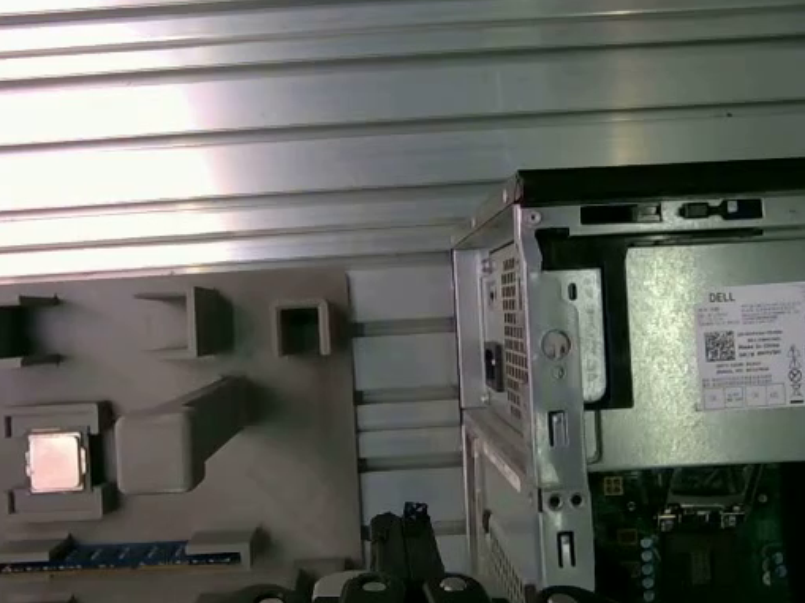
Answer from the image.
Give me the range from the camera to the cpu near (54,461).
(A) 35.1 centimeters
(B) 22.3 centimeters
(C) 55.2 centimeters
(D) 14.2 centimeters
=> (A)
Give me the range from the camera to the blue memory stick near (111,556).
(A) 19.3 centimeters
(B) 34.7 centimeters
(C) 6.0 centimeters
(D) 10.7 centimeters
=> (B)
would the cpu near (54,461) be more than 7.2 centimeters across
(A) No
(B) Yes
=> (A)
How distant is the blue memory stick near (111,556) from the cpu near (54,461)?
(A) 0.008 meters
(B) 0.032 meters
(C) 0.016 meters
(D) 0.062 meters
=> (D)
